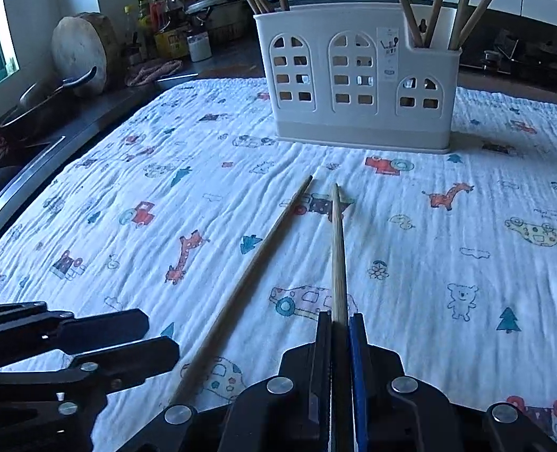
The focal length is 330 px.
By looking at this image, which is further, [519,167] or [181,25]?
[181,25]

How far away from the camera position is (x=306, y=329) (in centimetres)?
18.0

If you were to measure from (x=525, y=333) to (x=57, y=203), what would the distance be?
50.2cm

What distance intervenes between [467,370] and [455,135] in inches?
10.68

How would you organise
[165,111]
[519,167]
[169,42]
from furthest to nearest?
[169,42] > [165,111] > [519,167]

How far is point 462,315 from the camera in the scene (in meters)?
0.163

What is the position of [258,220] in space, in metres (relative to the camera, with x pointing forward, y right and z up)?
(0.258, -0.016, 0.004)

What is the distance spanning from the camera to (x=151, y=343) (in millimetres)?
137

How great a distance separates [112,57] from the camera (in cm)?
77.3

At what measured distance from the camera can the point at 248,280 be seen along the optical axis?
213 mm

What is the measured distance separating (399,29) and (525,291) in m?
0.228

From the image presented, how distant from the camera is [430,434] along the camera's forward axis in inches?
2.17

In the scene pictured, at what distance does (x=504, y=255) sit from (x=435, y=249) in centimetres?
5.2

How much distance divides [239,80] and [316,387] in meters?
0.592

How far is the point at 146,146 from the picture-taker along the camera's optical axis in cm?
42.7

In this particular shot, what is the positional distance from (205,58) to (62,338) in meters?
0.937

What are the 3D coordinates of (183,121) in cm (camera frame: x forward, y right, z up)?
(46.8, -14.8, 15.8)

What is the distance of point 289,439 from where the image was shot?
6.4 cm

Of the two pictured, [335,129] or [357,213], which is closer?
[357,213]

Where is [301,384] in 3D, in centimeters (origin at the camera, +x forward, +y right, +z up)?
(8.1, 0.5, -4.3)

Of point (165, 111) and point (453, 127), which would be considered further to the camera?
point (165, 111)

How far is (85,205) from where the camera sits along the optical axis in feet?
1.119

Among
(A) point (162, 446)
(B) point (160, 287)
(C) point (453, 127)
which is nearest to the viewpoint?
(A) point (162, 446)
